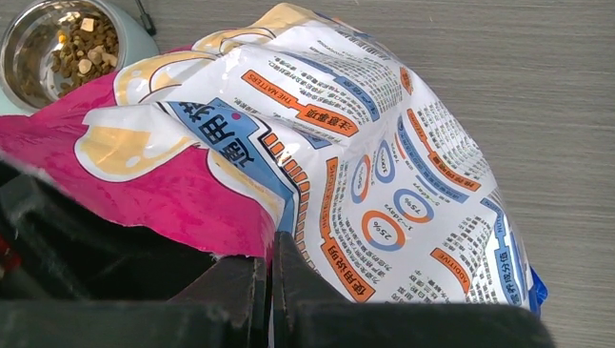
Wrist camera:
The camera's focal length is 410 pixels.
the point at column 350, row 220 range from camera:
17cm.
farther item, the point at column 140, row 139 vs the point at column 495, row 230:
The point at column 495, row 230.
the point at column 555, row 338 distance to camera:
39cm.
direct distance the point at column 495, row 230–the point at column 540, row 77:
32cm.
